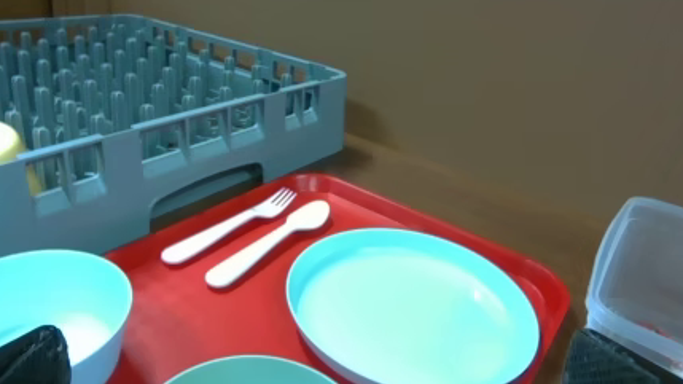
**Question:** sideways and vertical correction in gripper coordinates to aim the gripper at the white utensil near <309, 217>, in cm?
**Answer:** Move 0.9 centimetres to the left and 18.2 centimetres down.

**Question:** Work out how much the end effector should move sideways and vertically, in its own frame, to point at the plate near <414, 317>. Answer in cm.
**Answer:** The sideways and vertical offset from the gripper's axis to the plate near <414, 317> is 7.2 centimetres to the right and 19.5 centimetres down.

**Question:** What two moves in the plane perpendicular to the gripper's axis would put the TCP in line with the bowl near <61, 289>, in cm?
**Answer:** To line the gripper up with the bowl near <61, 289> in its own frame, it should move 17.3 centimetres to the left and 14.9 centimetres down.

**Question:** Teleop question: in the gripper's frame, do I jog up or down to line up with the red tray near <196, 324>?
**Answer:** To aim directly at the red tray near <196, 324>, the end effector must shift, in its own frame, down.

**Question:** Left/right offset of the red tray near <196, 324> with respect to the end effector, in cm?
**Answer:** Just about 8.6 centimetres to the left.

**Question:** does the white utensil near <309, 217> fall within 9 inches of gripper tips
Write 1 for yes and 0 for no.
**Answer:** 0

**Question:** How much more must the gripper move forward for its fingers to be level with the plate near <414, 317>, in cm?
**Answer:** I'd say 23.2 centimetres.

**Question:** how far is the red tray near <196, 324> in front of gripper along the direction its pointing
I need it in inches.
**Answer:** The red tray near <196, 324>: 8.3 inches.

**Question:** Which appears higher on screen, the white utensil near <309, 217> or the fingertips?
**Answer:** In the 2D image, the white utensil near <309, 217> appears higher than the fingertips.

